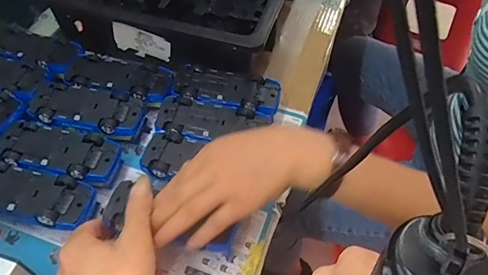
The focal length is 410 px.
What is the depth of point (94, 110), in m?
0.468
